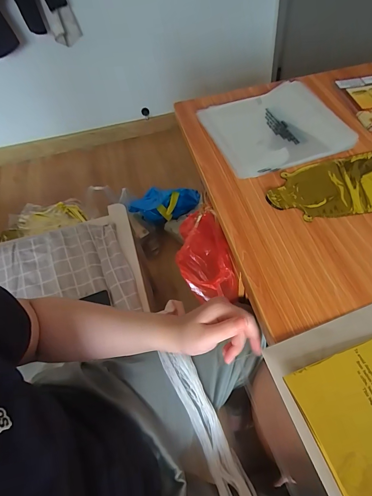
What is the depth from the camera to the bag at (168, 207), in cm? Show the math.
Edge pixels: (127, 204), (197, 205)
True span across the line of sight ≈ 29.9 cm
Span in pixels = √((197 - 127)² + (205 - 204)²) = 70 px
Focal length ≈ 300 px
Distance from the camera = focal length × true span / span in pixels = 300 × 29.9 / 70 = 128.1 cm
